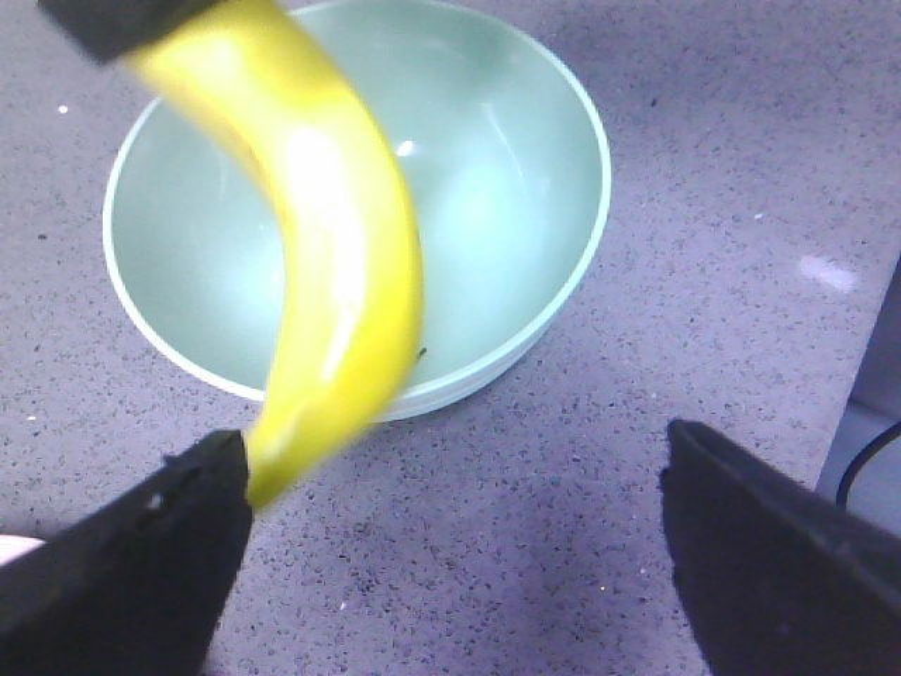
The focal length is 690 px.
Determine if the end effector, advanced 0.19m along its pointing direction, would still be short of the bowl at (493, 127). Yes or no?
yes
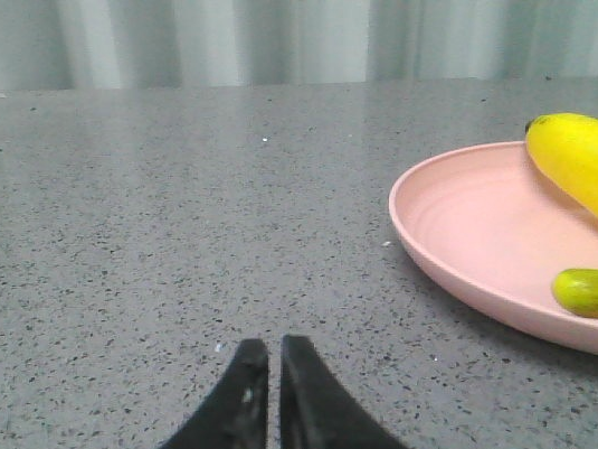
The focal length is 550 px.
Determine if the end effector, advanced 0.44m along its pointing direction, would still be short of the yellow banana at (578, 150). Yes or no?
no
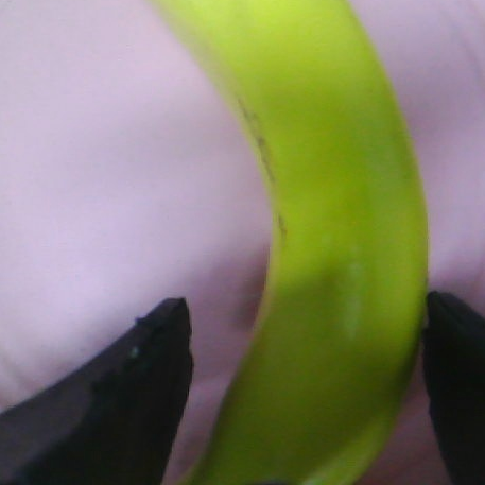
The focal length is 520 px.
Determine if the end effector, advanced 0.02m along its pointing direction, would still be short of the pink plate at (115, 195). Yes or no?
yes
